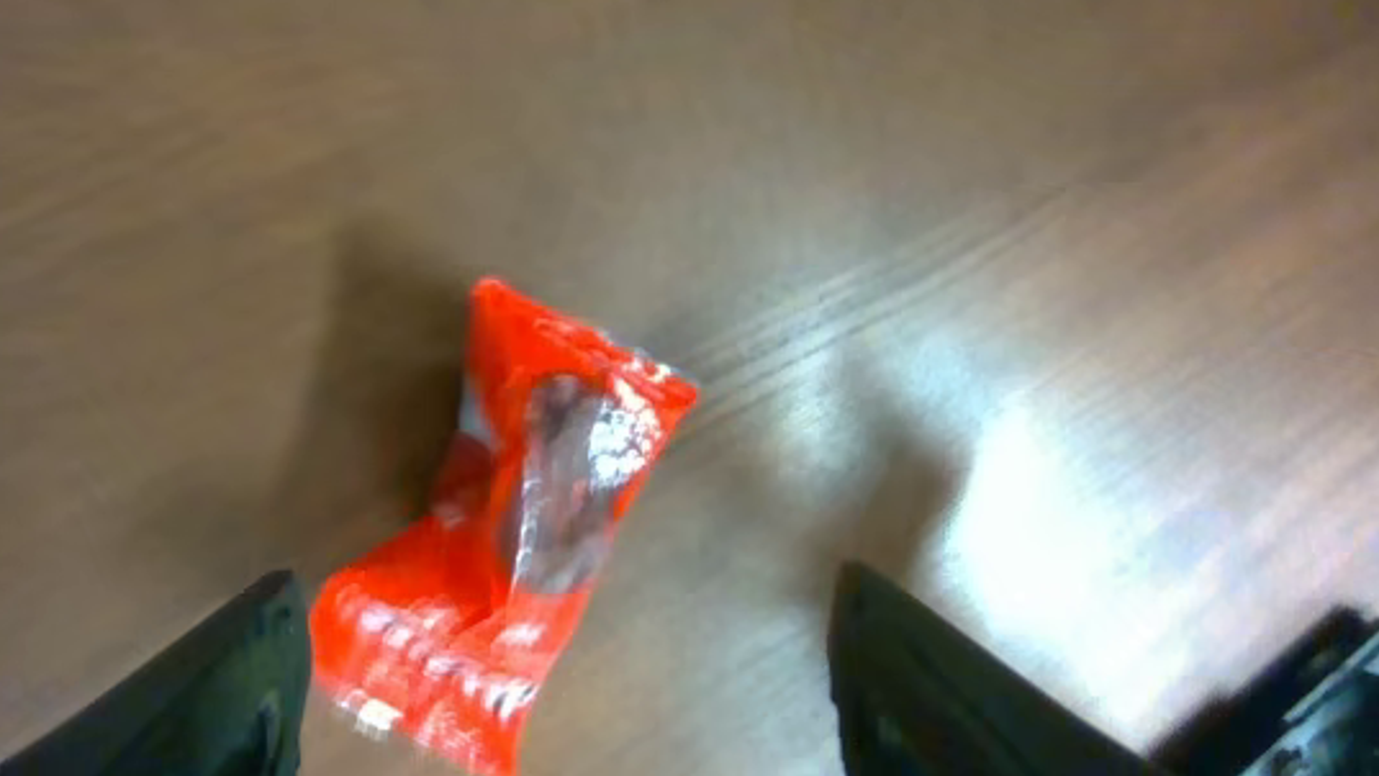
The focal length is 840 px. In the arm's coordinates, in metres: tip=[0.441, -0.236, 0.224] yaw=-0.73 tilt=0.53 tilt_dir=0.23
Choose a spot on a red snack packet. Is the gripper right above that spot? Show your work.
Red snack packet: pixel (445, 620)
Spot straight below the gripper: (376, 392)
Offset right in the picture ≈ 0.017 m
Offset up in the picture ≈ -0.070 m
Picture right, in the arm's axes = (cos(yaw), sin(yaw)) = (cos(-0.73), sin(-0.73)) = (0.745, -0.667)
Picture up, in the arm's axes = (-sin(yaw), cos(yaw)) = (0.667, 0.745)
Move = offset right · picture right + offset up · picture up = 0.017 · (0.745, -0.667) + (-0.070) · (0.667, 0.745) = (-0.034, -0.063) m
Goal = tip + move = (0.441, -0.236) + (-0.034, -0.063) = (0.407, -0.299) m
Length of the move = √((-0.034)² + (-0.063)²) = 0.072 m
Lined up (within 0.02 m)? 0.072 ≥ 0.02, so no
